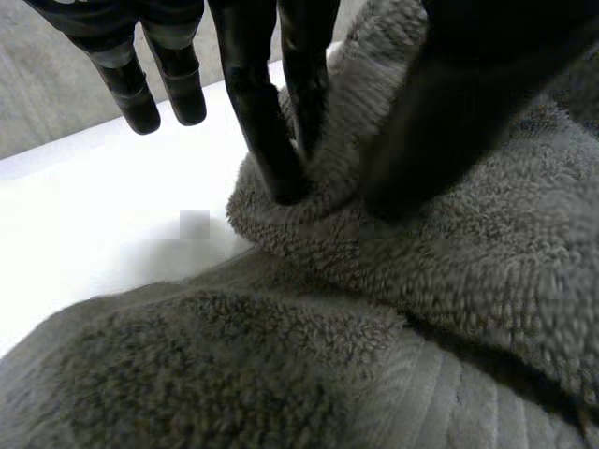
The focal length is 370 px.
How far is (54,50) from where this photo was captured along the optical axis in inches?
19.80

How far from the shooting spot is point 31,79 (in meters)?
0.49

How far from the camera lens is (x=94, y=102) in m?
0.56

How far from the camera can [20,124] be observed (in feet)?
1.63

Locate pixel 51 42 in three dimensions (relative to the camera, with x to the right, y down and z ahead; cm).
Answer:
(-34.1, -25.4, 49.9)

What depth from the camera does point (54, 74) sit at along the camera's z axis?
51.0cm

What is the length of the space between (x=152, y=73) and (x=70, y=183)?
302mm

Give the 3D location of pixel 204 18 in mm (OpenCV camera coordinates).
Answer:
(-169, -369, 642)

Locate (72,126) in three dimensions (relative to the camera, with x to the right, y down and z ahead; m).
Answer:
(-0.338, -0.150, 0.540)

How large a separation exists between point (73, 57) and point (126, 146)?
18.8 centimetres

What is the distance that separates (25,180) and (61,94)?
0.18 m

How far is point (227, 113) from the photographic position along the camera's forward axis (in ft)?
1.73

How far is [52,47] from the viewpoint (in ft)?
1.64

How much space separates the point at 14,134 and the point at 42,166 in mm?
108

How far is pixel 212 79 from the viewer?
0.68 metres

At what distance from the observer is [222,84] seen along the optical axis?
0.67 m
